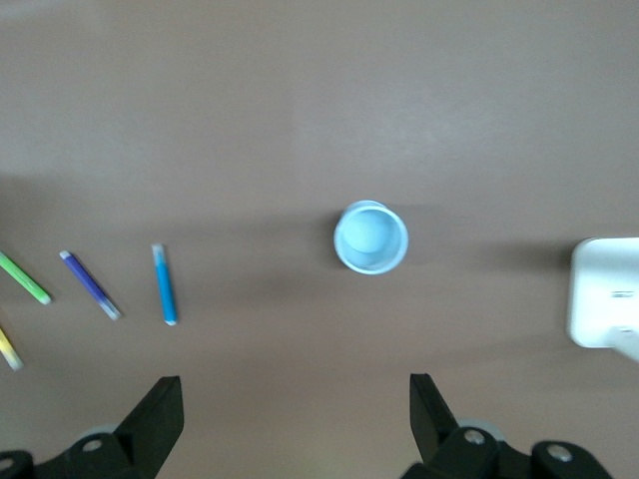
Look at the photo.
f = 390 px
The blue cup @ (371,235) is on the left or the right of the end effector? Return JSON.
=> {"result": "right"}
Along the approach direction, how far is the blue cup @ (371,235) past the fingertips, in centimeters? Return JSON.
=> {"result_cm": 41.4}
